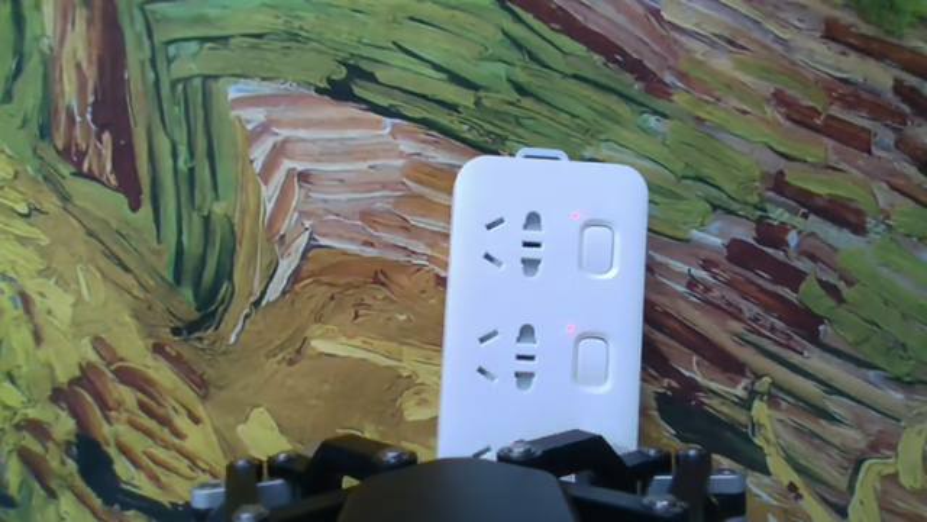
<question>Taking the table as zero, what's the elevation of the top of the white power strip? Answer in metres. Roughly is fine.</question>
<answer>0.03</answer>
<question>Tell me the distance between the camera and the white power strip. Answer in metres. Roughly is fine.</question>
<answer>0.24</answer>
